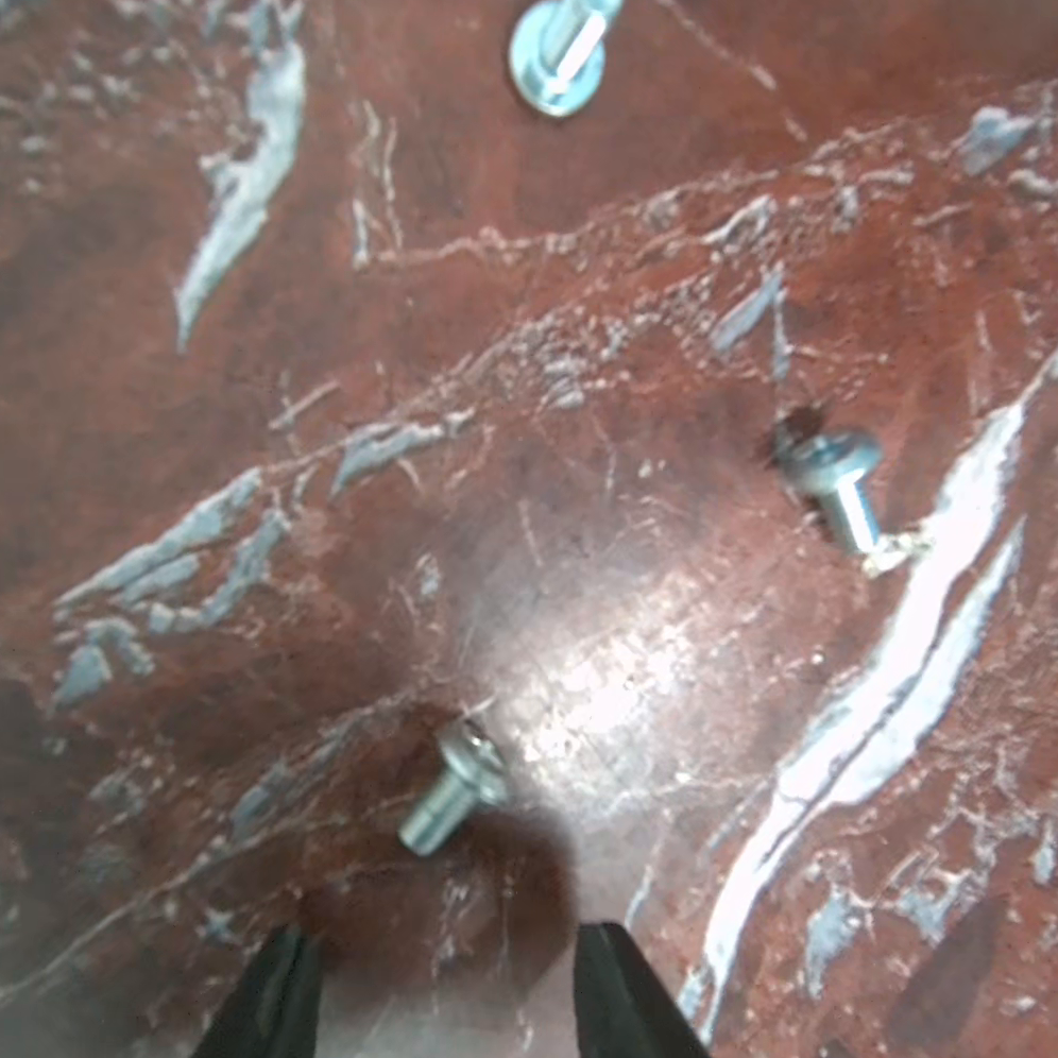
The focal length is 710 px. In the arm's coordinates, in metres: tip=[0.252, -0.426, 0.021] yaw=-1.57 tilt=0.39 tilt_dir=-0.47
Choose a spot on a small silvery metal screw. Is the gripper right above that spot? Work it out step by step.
Small silvery metal screw: at (556, 44)
Spot straight below the gripper: (436, 927)
Offset right in the picture ≈ 0.014 m
Offset up in the picture ≈ 0.107 m
Picture right, in the arm's axes = (cos(yaw), sin(yaw)) = (cos(-1.57), sin(-1.57)) = (0.001, -1.000)
Picture up, in the arm's axes = (-sin(yaw), cos(yaw)) = (1.000, 0.001)
Move = offset right × picture right + offset up × picture up = 0.014 × (0.001, -1.000) + 0.107 × (1.000, 0.001) = (0.107, -0.014) m
Goal = tip + move = (0.252, -0.426) + (0.107, -0.014) = (0.359, -0.440) m
Length of the move = √(0.107² + (-0.014)²) = 0.108 m
Lined up (within 0.02 m)? 0.108 ≥ 0.02, so no
